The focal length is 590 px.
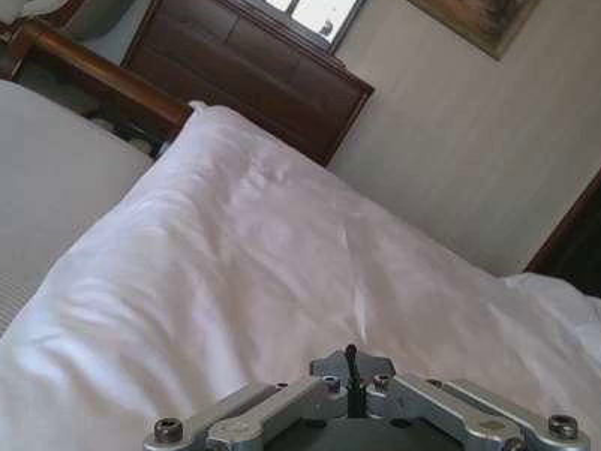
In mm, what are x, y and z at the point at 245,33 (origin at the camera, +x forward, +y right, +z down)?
(2918, -270, -942)

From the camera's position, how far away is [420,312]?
948 millimetres

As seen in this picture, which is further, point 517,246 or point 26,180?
point 517,246

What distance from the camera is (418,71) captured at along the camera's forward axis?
347.3cm

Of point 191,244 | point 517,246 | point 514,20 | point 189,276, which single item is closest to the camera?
point 189,276

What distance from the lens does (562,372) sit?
3.425ft

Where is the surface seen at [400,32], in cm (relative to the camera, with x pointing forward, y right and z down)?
(340.1, 58.1, -111.3)

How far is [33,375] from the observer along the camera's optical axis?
1.346 ft

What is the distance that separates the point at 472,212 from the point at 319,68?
1.443 metres

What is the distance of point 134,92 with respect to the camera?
5.034 feet

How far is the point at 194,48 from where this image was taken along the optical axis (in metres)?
2.930

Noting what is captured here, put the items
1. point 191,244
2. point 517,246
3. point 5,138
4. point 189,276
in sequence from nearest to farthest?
point 189,276, point 191,244, point 5,138, point 517,246

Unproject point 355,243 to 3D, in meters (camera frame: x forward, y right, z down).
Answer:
(1.084, 0.103, 0.033)

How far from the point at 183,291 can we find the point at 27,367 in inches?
7.15

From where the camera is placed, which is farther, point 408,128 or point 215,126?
point 408,128

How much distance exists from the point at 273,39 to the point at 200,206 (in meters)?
2.271

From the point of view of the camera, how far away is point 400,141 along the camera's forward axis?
3599 mm

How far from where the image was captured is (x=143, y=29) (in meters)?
2.893

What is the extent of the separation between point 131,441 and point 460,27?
11.308 ft

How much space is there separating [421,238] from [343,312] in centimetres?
80.1

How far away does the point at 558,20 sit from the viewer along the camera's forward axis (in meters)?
3.402

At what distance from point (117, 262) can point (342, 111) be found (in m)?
2.571

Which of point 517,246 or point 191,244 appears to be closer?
point 191,244
